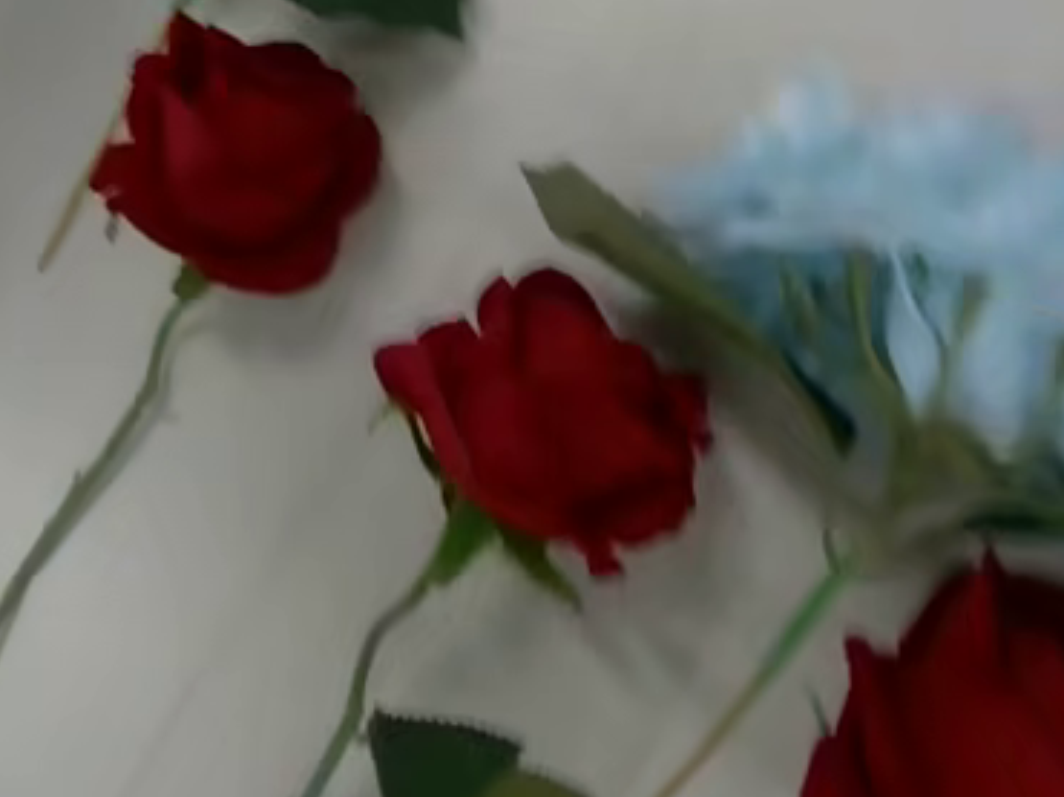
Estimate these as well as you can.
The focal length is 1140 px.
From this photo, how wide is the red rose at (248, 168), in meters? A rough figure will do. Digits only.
0.08

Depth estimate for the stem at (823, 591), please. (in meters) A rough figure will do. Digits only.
0.30

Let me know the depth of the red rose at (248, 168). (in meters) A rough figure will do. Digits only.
0.36

